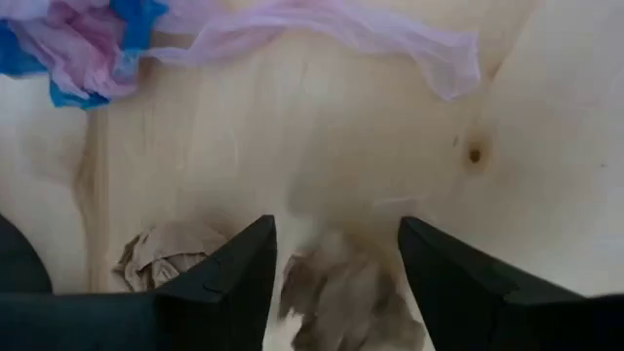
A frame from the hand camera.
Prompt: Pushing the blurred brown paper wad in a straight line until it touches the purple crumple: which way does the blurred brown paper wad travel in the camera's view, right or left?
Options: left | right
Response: left

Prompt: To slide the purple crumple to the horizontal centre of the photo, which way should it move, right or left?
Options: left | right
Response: right

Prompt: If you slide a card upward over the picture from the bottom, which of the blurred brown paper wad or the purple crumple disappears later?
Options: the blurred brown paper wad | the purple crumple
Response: the purple crumple

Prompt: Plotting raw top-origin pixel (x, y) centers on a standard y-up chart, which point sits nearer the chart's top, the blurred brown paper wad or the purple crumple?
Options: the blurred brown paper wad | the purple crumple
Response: the blurred brown paper wad

